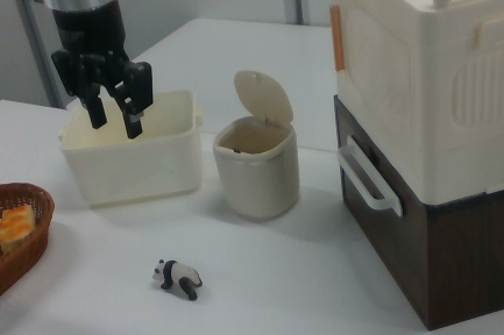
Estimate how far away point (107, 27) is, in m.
0.799
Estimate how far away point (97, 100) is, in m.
0.905
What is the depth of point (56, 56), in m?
0.871
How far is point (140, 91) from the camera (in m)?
0.830
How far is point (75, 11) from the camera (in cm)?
78.4
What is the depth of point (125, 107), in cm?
85.5
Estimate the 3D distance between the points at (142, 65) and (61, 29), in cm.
9.8
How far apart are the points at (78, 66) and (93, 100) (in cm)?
6.4
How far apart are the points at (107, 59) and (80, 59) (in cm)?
4.6
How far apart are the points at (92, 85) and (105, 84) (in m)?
0.045
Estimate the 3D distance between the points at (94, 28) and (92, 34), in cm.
0.7
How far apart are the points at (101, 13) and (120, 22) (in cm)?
3.2
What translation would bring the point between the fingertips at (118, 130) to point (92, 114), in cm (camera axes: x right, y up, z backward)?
-3.2, 2.0, 0.5
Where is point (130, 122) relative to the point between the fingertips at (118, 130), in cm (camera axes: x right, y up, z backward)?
2.4, 0.7, 3.5
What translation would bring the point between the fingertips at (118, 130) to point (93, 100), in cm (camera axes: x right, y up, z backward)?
-3.0, 3.8, 0.8
